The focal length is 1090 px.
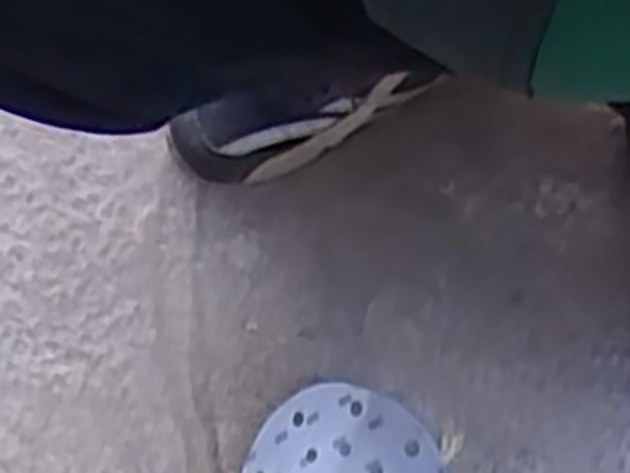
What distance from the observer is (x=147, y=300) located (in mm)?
726

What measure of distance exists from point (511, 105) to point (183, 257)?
25.7 cm

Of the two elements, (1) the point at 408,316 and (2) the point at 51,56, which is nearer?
(2) the point at 51,56

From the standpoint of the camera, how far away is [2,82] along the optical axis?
0.422 metres

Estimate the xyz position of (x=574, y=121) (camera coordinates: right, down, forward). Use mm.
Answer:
(185, -82, 781)

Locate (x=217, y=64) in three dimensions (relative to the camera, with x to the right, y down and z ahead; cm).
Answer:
(-4.1, -7.3, 46.0)

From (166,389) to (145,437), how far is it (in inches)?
1.35

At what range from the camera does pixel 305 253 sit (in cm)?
74.0

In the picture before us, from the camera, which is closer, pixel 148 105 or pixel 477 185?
pixel 148 105

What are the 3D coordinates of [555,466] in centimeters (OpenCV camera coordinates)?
(15.5, 14.9, 70.0)

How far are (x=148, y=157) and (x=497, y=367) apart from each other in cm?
27.8

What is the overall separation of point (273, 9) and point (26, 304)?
35.0cm

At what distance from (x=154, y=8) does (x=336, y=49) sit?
0.082 meters

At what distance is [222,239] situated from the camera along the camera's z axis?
0.741m

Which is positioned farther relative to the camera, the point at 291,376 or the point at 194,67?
the point at 291,376

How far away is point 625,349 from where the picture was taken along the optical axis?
2.391 ft

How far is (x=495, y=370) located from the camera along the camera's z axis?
0.719m

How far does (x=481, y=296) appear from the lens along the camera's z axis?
734 mm

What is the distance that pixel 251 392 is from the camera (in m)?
0.708

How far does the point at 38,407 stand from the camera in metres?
0.701
